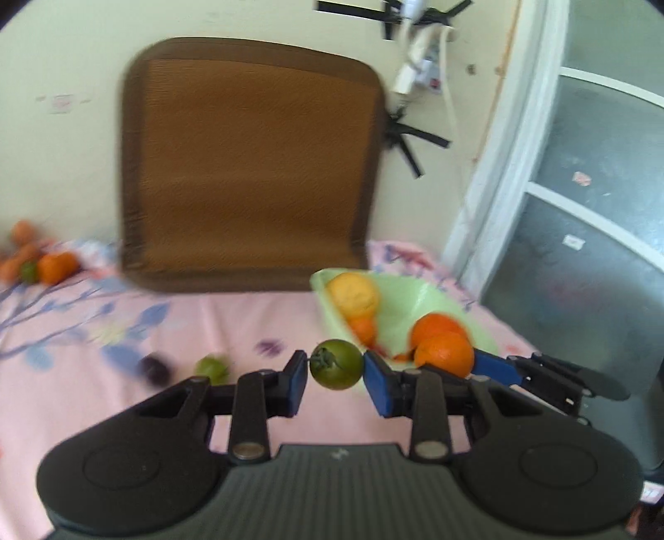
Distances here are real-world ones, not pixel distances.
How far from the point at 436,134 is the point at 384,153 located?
0.125m

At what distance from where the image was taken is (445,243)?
0.669m

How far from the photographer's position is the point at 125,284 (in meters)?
0.307

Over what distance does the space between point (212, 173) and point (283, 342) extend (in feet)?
0.778

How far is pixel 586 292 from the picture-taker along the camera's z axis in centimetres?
41.6

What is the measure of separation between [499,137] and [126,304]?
69.9 centimetres

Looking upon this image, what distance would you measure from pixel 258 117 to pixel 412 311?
0.327m

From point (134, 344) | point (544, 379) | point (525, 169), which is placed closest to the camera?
point (544, 379)

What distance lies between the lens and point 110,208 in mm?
323

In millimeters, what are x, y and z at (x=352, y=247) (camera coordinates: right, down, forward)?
(22, -65, 515)

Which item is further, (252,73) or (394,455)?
(252,73)

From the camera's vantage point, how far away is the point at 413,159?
1.669 ft

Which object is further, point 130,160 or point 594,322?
point 594,322

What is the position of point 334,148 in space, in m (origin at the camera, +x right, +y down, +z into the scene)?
(-0.007, -0.198, 0.416)

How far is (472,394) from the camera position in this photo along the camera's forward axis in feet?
0.288

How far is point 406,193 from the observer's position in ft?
1.795

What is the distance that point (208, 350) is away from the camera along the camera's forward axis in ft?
0.841

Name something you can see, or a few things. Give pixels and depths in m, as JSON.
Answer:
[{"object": "green tomato", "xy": [337, 363], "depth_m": 0.139}, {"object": "pink sheet", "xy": [232, 324], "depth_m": 0.302}]
